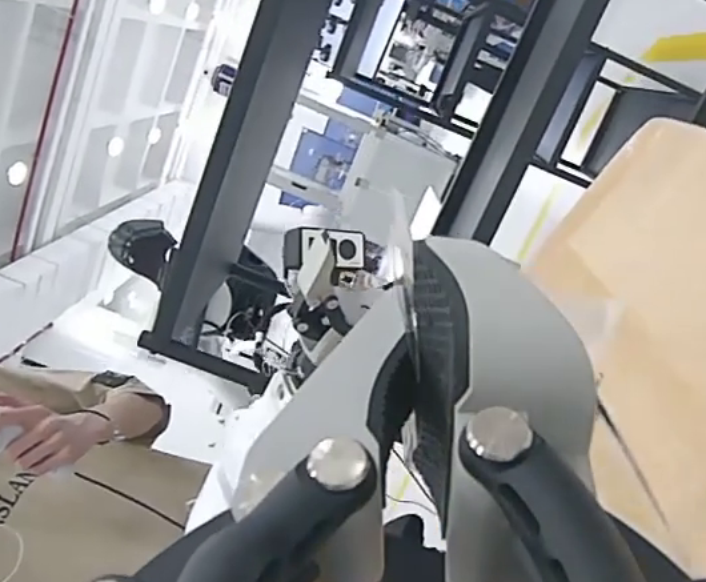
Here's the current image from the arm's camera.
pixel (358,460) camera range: 84 mm
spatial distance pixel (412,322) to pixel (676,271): 195 mm
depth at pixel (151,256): 1774 mm
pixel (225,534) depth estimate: 79 mm
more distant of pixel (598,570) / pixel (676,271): pixel (676,271)
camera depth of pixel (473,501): 83 mm
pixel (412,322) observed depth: 115 mm
